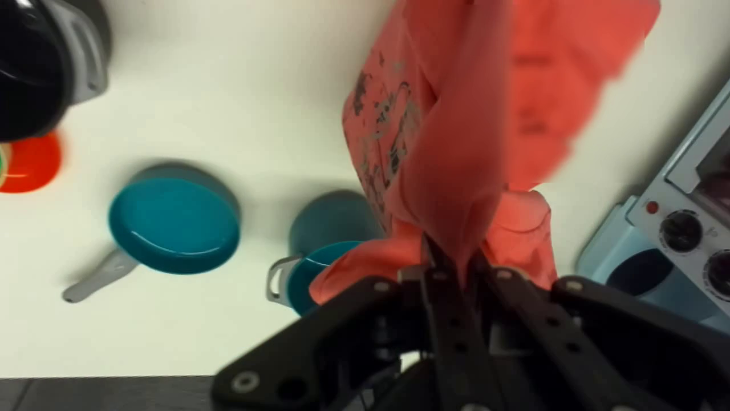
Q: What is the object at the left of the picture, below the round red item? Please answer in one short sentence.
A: It is a teal toy-like frying pan with a grey handle.
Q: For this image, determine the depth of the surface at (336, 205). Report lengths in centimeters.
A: ~40.0 centimeters
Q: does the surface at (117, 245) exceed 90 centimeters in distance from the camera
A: no
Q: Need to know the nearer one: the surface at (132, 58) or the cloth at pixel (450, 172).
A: the cloth at pixel (450, 172)
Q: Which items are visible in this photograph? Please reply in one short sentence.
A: The photograph shows a coral-red cloth, a teal pan, a teal pot, a black pot, a round red object, a black gripper and part of an appliance with black knobs.
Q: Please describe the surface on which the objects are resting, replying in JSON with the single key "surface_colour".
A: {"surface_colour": "white"}
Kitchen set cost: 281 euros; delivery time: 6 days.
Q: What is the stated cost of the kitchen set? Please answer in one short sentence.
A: The stated cost of the kitchen set is 281 euros.
